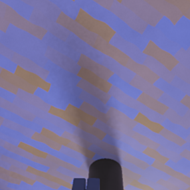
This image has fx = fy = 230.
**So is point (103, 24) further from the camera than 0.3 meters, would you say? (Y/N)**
N

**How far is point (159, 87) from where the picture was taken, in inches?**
Approx. 8.9 inches

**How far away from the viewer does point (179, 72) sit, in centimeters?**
Approx. 21.8 centimeters

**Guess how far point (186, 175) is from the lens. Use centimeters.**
Approx. 27.5 centimeters

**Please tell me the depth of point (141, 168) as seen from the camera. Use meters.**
Approx. 0.273 meters

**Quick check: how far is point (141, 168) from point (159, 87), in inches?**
Approx. 4.3 inches

